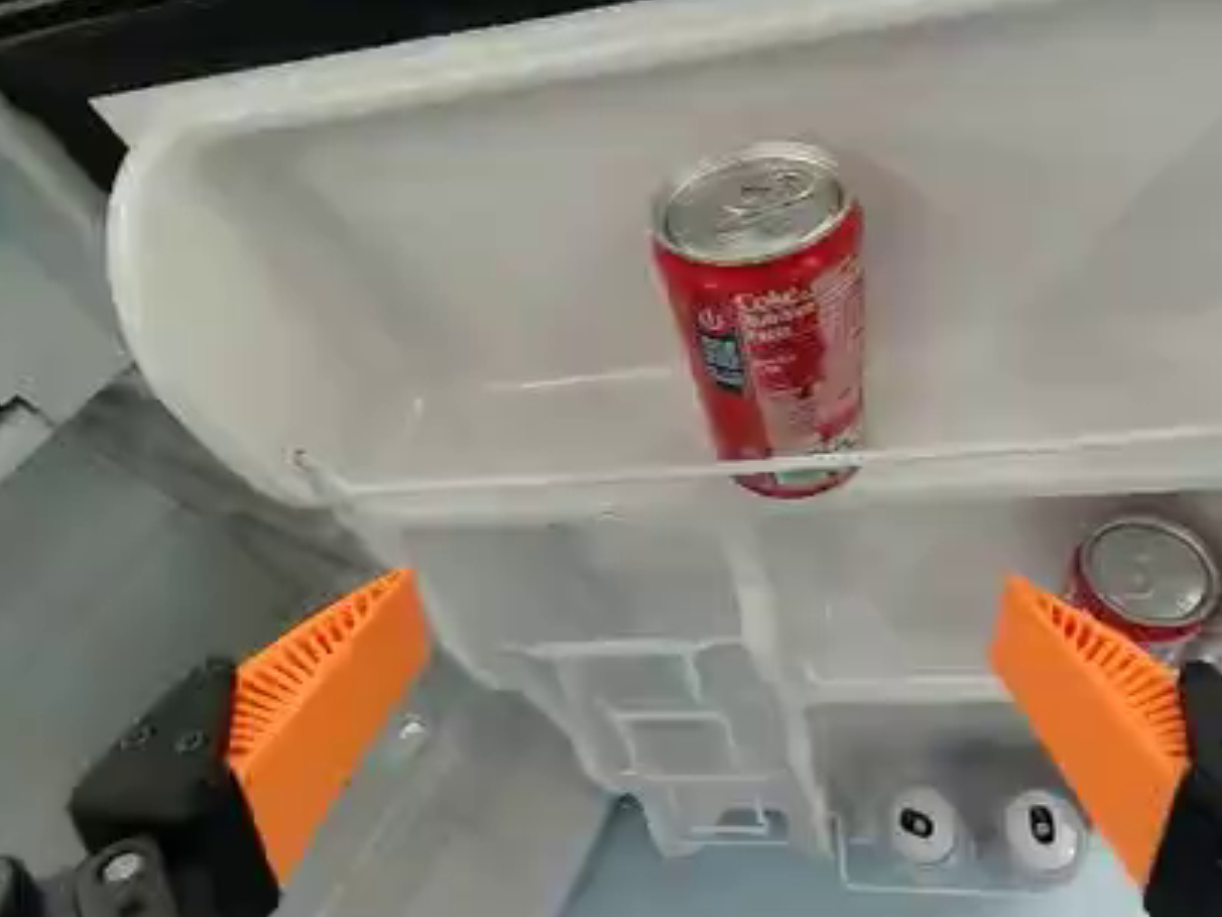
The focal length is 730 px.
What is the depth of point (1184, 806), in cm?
11.3
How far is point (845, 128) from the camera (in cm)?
21.1
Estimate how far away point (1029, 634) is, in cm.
16.7
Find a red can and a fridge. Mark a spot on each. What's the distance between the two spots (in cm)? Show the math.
Red can: pixel (760, 231), depth ≈ 18.1 cm
Fridge: pixel (1217, 59), depth ≈ 18.9 cm
Difference in the image plane ≈ 13.1 cm
Depth difference = 18.9 − 18.1 = 0.8 cm
Distance = √(difference in the image plane² + depth difference²) = √(13.1² + 0.8²) = 13.1 cm
